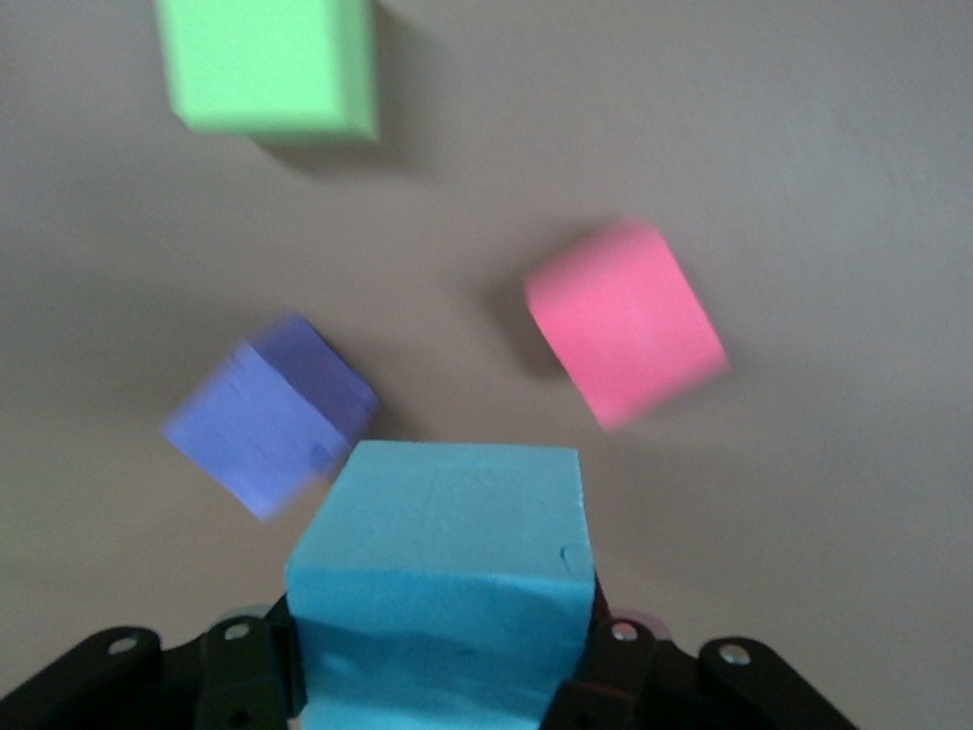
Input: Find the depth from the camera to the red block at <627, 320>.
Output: 23.2 cm
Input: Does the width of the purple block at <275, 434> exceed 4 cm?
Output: yes
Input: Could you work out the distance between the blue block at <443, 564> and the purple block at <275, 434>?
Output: 15.9 cm
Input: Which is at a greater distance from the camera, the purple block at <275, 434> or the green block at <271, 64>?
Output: the purple block
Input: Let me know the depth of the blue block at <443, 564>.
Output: 12.3 cm
